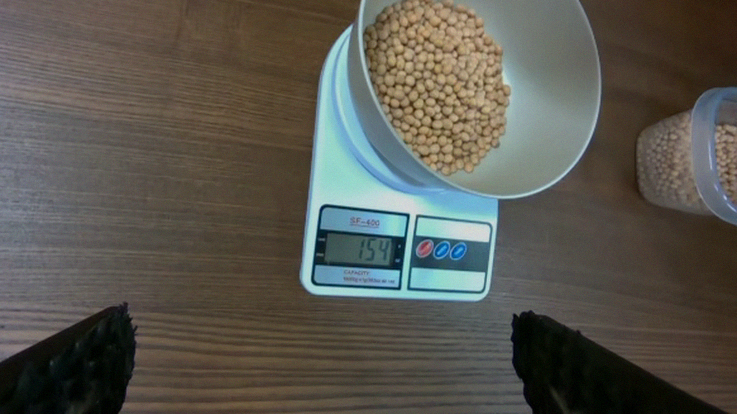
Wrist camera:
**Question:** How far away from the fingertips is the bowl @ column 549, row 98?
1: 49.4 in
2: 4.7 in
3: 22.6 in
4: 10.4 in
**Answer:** 4: 10.4 in

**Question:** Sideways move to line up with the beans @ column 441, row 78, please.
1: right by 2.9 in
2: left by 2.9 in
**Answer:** 1: right by 2.9 in

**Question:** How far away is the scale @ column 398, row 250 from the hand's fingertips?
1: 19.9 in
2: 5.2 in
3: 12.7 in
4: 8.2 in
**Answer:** 4: 8.2 in

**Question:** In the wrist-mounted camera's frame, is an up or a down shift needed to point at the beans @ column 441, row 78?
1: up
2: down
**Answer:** 1: up

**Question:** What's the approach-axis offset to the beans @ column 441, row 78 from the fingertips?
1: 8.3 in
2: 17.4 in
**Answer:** 1: 8.3 in

